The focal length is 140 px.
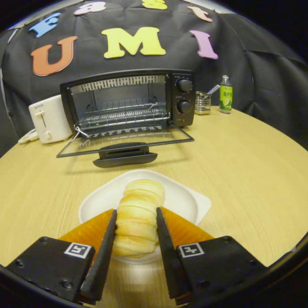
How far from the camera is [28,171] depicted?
0.22m

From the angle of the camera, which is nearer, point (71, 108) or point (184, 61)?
point (71, 108)

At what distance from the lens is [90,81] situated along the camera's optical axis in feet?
0.81

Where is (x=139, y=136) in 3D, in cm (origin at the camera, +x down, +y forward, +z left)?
(-5.4, 35.3, 3.8)

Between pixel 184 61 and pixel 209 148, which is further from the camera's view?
pixel 184 61

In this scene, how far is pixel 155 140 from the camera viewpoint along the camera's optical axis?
328mm

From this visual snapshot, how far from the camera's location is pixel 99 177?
0.719 ft

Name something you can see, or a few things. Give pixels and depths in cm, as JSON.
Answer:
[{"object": "small holder", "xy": [202, 102], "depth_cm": 47.5}, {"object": "ridged bread roll", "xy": [139, 216], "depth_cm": 11.7}, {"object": "table", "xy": [245, 171], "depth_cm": 21.6}, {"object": "bottle", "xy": [225, 94], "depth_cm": 47.8}, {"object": "pop-up toaster", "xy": [49, 119], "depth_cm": 29.6}, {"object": "toaster oven", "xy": [128, 100], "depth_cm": 49.4}]

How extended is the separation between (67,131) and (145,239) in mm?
392

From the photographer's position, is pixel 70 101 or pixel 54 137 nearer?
pixel 70 101

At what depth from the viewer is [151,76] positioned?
279 mm

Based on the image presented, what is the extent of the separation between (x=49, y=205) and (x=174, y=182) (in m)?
0.20

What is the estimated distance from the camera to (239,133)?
357 mm

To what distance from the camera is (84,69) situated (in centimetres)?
52.0

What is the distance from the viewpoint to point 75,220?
0.455ft

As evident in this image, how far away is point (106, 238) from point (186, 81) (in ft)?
1.15

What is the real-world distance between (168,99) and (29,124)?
83.6cm

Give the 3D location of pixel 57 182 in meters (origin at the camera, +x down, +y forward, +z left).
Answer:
(0.060, 0.201, 0.176)
